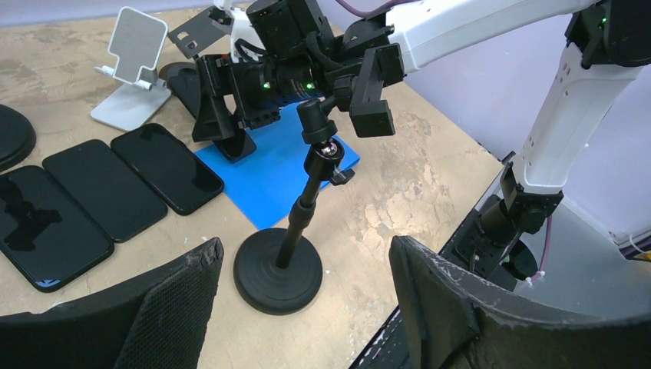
The straight-line distance between the gripper tips and the dark stand seen at [279, 268] is 27 centimetres.
The black phone seen at [152, 151] lies to the gripper's left.
Along the tool axis, the black phone seen at [152, 151] sits beyond the tool tip by 26 centimetres.
